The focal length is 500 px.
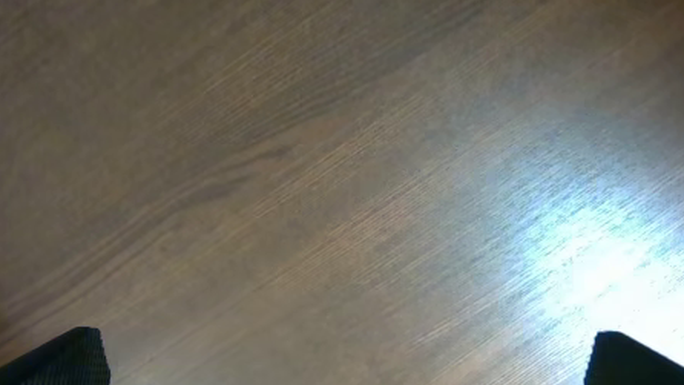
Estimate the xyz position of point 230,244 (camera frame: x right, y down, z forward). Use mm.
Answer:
(-83, 39, 375)

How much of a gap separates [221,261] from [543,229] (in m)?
0.25

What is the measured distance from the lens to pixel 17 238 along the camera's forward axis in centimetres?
36.5

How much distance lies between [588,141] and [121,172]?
347 millimetres

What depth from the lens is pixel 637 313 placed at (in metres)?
0.41

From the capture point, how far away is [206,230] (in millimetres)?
372

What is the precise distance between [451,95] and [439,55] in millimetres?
30

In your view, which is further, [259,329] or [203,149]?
[259,329]

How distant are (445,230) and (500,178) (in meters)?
0.06

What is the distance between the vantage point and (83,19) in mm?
335

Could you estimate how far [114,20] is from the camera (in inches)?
13.26

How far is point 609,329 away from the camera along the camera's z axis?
40.9 cm

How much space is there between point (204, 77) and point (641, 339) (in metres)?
0.41

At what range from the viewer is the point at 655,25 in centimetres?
35.8

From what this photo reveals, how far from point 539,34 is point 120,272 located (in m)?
0.35

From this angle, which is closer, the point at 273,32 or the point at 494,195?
the point at 273,32

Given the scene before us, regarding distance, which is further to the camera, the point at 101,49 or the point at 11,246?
the point at 11,246

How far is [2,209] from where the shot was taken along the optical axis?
360mm

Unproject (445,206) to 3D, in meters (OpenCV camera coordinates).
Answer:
(0.079, 0.010, 0.378)

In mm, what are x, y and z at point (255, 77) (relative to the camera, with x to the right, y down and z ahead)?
(-61, -81, 350)

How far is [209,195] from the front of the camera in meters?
0.37
